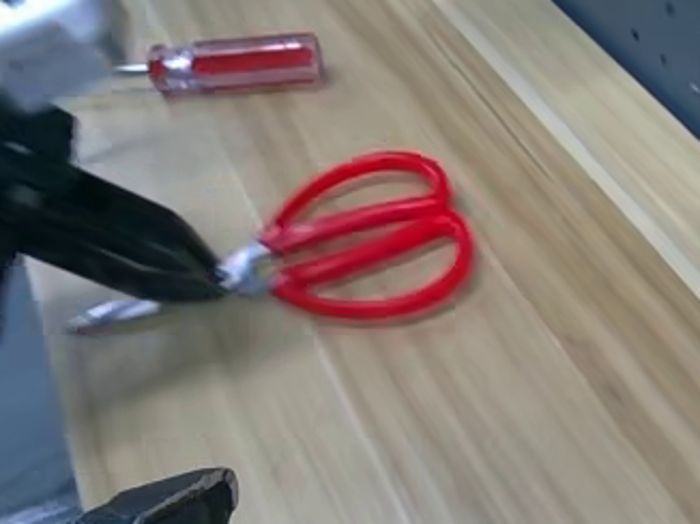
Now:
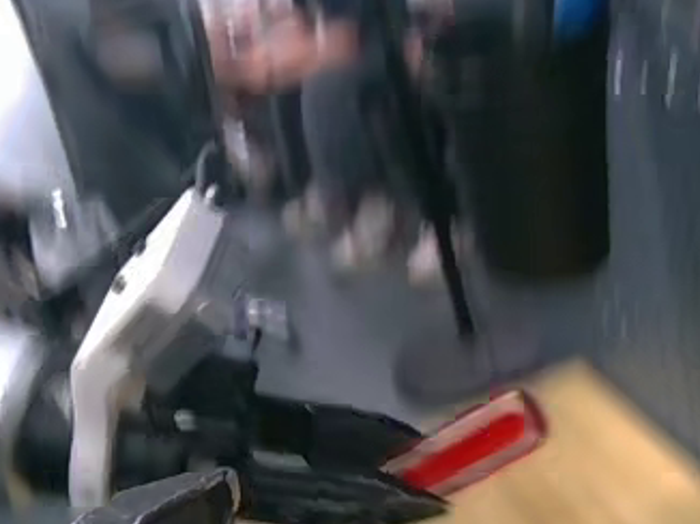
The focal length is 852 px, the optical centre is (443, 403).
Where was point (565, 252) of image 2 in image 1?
out of view
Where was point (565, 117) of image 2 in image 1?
out of view
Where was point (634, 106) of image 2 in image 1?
out of view
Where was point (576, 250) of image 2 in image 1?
out of view
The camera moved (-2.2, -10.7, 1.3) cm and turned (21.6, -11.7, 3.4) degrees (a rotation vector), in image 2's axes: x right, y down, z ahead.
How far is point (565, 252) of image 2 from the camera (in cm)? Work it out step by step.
Match in image 1: out of view, so can't triangulate
Depth by eye ≈ 39.8 cm
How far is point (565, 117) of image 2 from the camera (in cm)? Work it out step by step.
Match in image 1: out of view, so can't triangulate
Depth by eye ≈ 34.9 cm
